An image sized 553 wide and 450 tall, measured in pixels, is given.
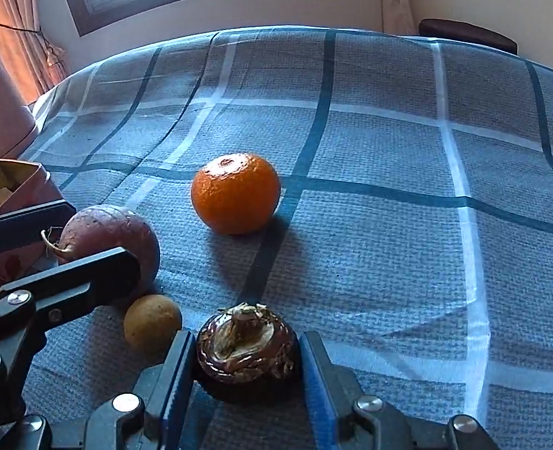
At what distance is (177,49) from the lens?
33.8 centimetres

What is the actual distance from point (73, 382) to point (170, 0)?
53.10 inches

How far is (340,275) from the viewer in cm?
15.1

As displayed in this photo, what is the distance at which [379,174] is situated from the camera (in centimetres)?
20.1

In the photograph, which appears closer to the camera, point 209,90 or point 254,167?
point 254,167

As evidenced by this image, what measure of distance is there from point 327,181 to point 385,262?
69 millimetres

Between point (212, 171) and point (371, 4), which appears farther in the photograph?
point (371, 4)

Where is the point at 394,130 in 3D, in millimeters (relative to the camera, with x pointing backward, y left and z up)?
(-243, -94, 76)

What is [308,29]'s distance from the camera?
298 mm

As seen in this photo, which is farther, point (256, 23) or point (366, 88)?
point (256, 23)

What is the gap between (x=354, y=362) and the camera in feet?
0.39

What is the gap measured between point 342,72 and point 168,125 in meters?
0.17

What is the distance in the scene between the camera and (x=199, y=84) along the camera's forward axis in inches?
12.49

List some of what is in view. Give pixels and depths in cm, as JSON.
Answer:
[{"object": "dark brown fruit", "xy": [247, 352], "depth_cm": 10.2}]

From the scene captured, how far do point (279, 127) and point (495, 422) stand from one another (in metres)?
0.24

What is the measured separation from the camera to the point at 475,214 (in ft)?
0.54

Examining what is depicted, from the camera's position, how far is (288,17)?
142.2cm

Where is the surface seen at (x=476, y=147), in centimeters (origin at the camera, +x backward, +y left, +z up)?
(-22.1, -15.9, 6.4)
